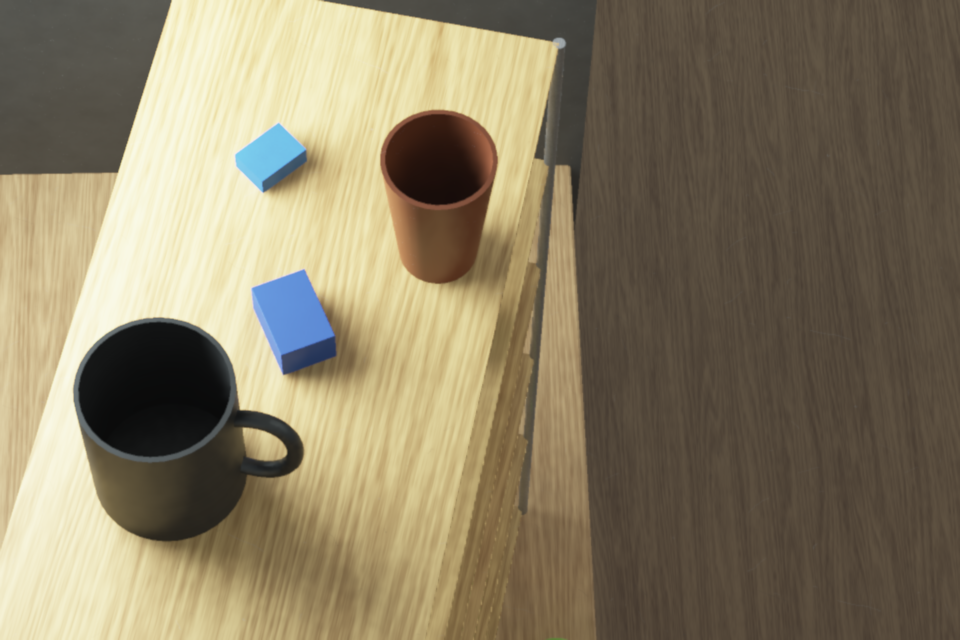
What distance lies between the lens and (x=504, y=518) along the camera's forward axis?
2.157 meters

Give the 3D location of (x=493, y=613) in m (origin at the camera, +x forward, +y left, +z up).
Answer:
(2.269, -0.011, -0.249)

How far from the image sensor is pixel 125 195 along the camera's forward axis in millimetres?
1637

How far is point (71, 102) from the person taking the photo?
237.3 cm

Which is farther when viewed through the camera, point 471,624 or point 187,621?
point 471,624

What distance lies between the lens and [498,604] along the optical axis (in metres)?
2.273

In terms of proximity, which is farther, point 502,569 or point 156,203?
point 502,569

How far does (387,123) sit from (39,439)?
29.7 centimetres

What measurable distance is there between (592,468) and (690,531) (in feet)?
0.487

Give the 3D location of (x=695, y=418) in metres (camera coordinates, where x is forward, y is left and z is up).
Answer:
(3.424, -0.275, -0.126)

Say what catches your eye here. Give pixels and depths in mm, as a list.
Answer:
- mug [166, 413]: 1562 mm
- cup [438, 175]: 1595 mm

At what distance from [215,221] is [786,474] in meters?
1.859

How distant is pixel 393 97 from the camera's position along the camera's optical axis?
5.496 feet

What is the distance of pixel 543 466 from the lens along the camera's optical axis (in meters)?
2.343

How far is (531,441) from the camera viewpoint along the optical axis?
219.5 centimetres

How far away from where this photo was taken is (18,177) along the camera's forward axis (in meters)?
2.474

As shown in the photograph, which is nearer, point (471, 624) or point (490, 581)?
point (471, 624)

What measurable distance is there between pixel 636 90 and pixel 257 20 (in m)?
1.996
